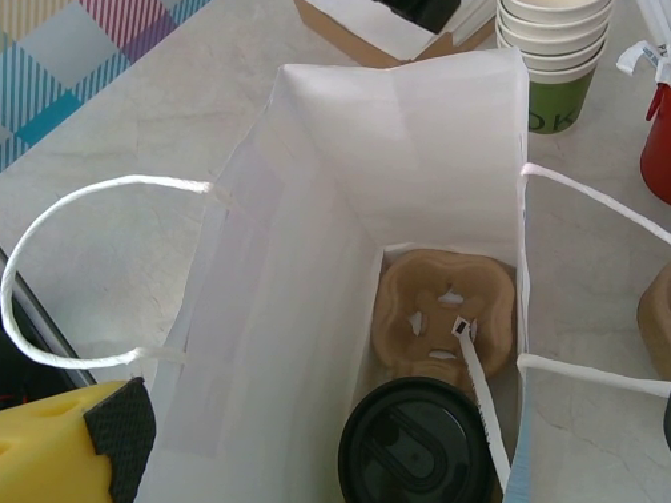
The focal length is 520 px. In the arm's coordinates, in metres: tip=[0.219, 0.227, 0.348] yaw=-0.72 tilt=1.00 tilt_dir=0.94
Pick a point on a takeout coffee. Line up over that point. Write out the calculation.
Takeout coffee: pixel (418, 458)
Going straight down, the gripper lands at: (465, 479)
Offset right in the image ≈ -0.024 m
Offset up in the image ≈ 0.011 m
Image right, in the arm's axes = (cos(yaw), sin(yaw)) = (cos(-0.72), sin(-0.72)) = (0.752, -0.659)
Image up, in the arm's axes = (-sin(yaw), cos(yaw)) = (0.659, 0.752)
Move = offset right × image right + offset up × image up = -0.024 × (0.752, -0.659) + 0.011 × (0.659, 0.752) = (-0.011, 0.024) m
Goal = tip + move = (0.219, 0.227) + (-0.011, 0.024) = (0.208, 0.251) m
Length of the move = √((-0.011)² + 0.024²) = 0.026 m
Lined up already (within 0.02 m)? 0.026 ≥ 0.02, so no
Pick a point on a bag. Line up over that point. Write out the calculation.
Bag: pixel (381, 127)
Going straight down, the gripper lands at: (465, 479)
Offset right in the image ≈ -0.027 m
Offset up in the image ≈ 0.156 m
Image right, in the arm's axes = (cos(yaw), sin(yaw)) = (cos(-0.72), sin(-0.72)) = (0.752, -0.659)
Image up, in the arm's axes = (-sin(yaw), cos(yaw)) = (0.659, 0.752)
Move = offset right × image right + offset up × image up = -0.027 × (0.752, -0.659) + 0.156 × (0.659, 0.752) = (0.083, 0.135) m
Goal = tip + move = (0.219, 0.227) + (0.083, 0.135) = (0.302, 0.362) m
Length of the move = √(0.083² + 0.135²) = 0.158 m
Lined up already (within 0.02 m)? 0.158 ≥ 0.02, so no
